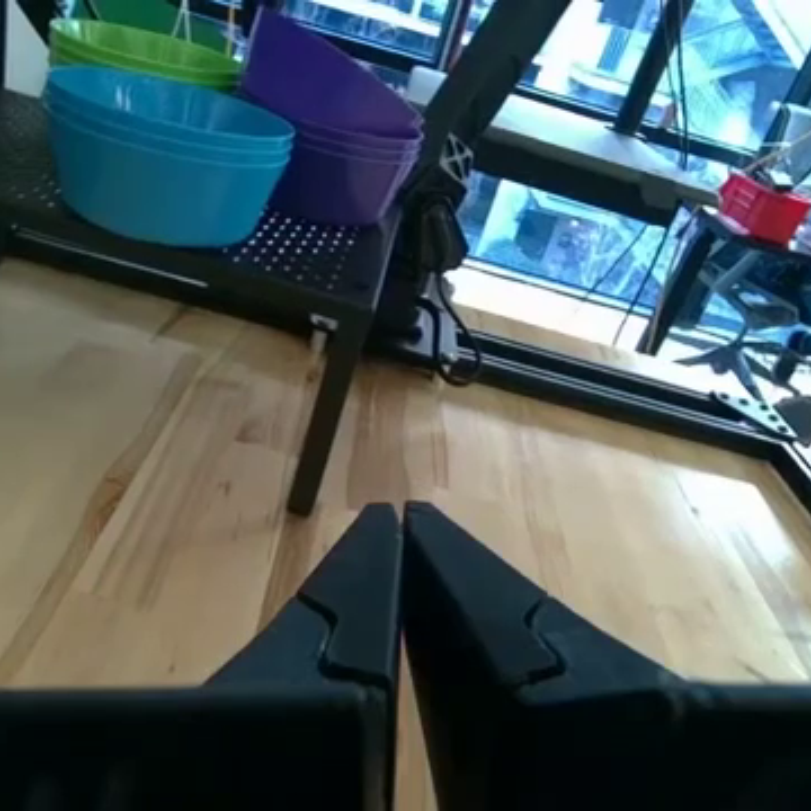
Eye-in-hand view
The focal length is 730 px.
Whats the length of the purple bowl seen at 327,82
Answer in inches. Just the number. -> 3.9
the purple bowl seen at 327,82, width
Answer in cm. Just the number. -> 4.1
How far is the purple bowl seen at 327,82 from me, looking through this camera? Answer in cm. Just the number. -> 41.3
